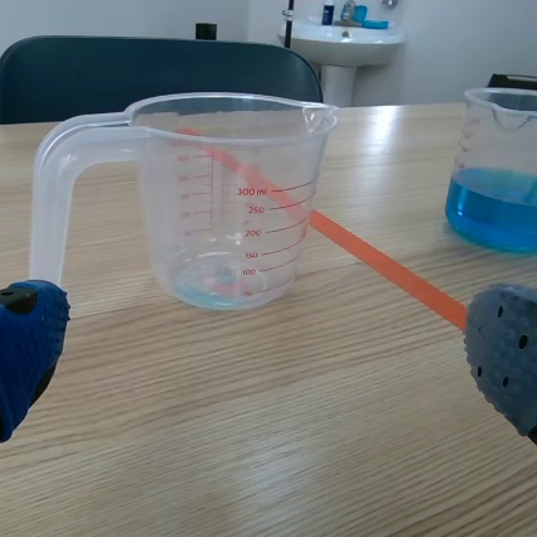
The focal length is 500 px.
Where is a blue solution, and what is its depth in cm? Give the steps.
Location: (511, 211)
Opposite edges: (501, 248), (520, 173)
Size in pixels = sqrt((520 - 501)**2 + (248 - 173)**2) = 77 px
True size ~ 4.8 cm
Depth = focal length * true size / size in pixels = 500 * 4.8 / 77 = 31.2 cm
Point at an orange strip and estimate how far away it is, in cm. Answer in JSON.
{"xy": [407, 280], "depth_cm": 28.2}
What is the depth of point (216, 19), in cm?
202.6
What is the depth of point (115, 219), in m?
0.333
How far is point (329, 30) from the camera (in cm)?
217.4
